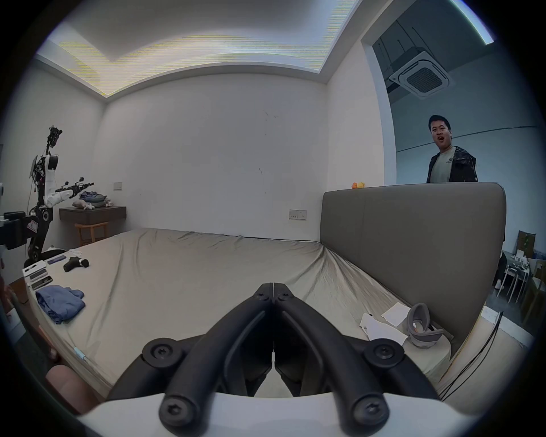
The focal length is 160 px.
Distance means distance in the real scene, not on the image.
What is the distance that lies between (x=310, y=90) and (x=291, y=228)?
158.6 cm

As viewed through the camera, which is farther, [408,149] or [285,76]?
[408,149]

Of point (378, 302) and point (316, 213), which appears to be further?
point (316, 213)

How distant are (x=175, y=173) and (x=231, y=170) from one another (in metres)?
0.611

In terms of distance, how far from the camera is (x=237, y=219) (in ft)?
5.073

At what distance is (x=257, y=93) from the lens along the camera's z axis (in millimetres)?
1402

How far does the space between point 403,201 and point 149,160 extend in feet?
7.169

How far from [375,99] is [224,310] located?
4.569 feet

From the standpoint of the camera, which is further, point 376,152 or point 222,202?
point 222,202

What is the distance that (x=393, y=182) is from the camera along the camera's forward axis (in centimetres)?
77.0

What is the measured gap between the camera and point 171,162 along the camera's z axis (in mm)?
1409

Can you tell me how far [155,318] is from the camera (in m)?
0.358

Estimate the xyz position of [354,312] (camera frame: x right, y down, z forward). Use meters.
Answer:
(0.299, 0.342, 0.480)

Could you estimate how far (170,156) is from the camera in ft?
4.590

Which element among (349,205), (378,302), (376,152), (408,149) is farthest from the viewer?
(408,149)

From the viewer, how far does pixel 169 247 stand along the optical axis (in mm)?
1008

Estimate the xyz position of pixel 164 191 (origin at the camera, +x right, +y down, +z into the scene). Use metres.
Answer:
(-1.140, -0.293, 1.440)

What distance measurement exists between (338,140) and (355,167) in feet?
1.430

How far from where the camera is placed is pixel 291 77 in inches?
55.29

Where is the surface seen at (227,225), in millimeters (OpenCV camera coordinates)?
(-442, 64, 1543)

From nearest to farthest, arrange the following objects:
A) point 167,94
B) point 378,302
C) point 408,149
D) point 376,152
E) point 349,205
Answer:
1. point 378,302
2. point 376,152
3. point 349,205
4. point 167,94
5. point 408,149

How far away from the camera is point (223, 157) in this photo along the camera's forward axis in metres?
1.460

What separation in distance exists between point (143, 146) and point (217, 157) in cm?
98.4
